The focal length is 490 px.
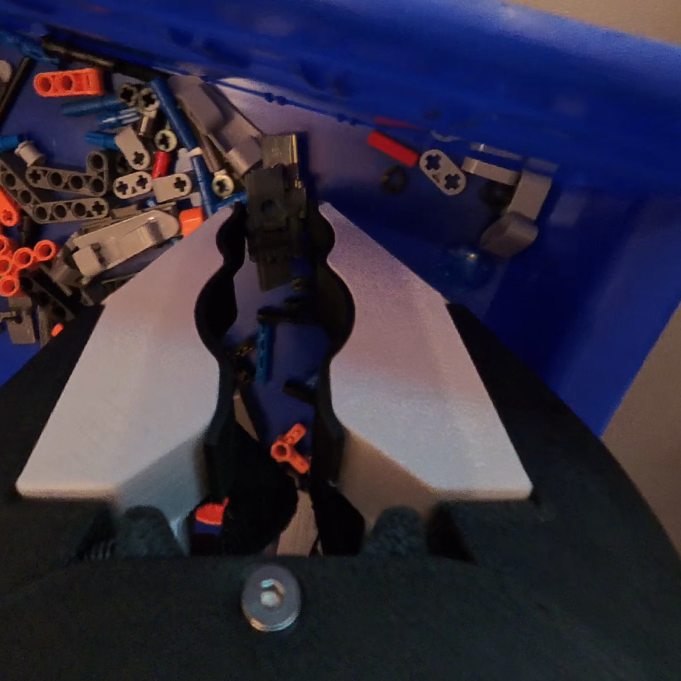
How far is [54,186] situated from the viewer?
0.151 m

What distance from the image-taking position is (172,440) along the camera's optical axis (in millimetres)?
69

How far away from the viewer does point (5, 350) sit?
0.190 meters

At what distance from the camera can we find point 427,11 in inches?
1.79

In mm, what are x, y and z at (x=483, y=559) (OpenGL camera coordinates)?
(15, -24, -64)

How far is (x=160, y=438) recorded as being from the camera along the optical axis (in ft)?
0.228

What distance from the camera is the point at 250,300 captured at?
0.170 meters

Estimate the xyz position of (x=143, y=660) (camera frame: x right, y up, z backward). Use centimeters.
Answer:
(-1.9, -2.9, -4.8)

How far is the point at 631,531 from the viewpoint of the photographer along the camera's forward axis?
6.9cm

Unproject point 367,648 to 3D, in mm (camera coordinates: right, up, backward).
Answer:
(2, -28, -52)

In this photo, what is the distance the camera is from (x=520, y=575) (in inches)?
2.48

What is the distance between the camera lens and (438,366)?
0.086m
